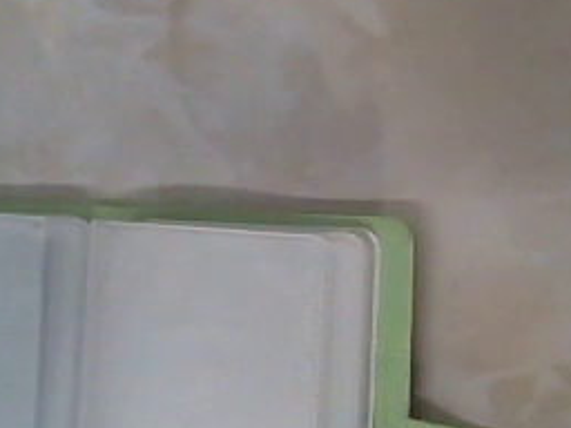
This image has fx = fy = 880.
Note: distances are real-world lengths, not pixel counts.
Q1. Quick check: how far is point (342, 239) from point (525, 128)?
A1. Point (525, 128) lies at a distance from point (342, 239) of about 4.4 cm.

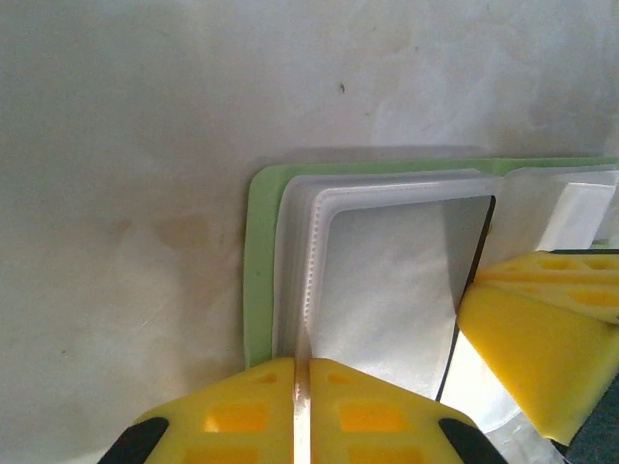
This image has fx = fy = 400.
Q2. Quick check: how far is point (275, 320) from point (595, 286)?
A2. Point (595, 286) lies at a distance from point (275, 320) of about 8.5 cm.

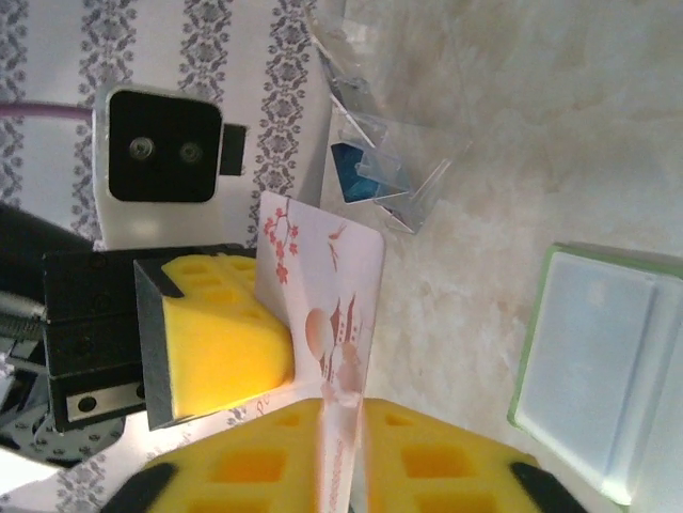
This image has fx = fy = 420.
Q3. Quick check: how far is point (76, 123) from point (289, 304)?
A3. Point (289, 304) lies at a distance from point (76, 123) of about 66.0 cm.

